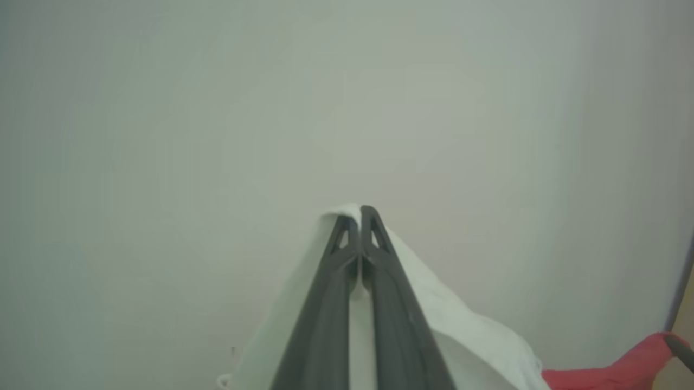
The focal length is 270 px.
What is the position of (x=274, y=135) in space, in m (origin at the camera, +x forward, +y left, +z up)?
(0.282, 0.077, 0.056)

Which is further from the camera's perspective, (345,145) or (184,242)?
(345,145)

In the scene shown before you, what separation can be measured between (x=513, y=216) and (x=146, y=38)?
560 mm

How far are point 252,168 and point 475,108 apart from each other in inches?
13.15

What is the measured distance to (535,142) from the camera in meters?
0.462

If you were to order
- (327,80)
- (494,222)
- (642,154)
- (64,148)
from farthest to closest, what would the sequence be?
1. (642,154)
2. (494,222)
3. (327,80)
4. (64,148)

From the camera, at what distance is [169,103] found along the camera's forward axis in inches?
9.63

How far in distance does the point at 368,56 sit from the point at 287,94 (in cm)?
13.5

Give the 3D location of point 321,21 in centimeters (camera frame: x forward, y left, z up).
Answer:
(34.8, 3.3, 22.1)

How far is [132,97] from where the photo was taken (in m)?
0.233

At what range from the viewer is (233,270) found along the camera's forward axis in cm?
27.9

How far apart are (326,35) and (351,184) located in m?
0.204

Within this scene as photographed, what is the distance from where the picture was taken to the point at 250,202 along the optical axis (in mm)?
280

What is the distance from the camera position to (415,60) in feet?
1.245

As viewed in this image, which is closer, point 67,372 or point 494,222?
point 67,372

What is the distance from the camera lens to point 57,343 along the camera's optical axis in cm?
22.3

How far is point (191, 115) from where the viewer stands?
25.2 centimetres

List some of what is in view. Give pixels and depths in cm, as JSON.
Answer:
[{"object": "pale wall", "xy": [217, 108], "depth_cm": 26.0}]
